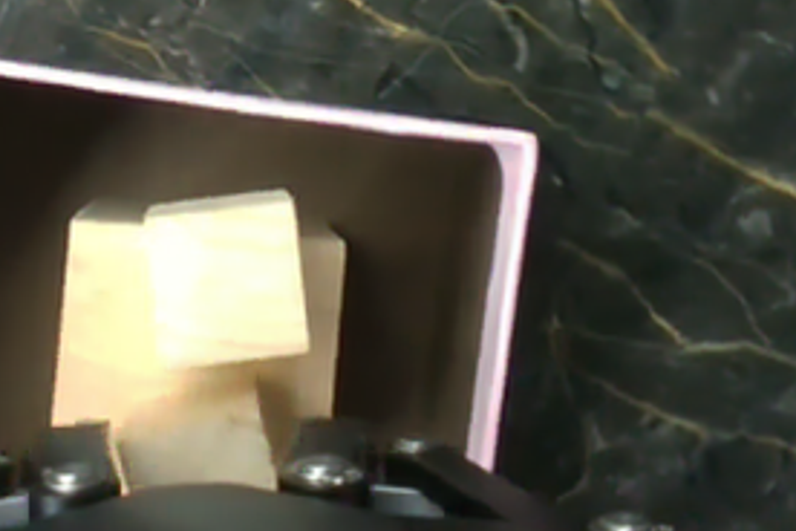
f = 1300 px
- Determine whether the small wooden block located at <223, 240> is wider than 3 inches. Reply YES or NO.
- NO.
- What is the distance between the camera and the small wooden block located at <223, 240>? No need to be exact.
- 10 inches.
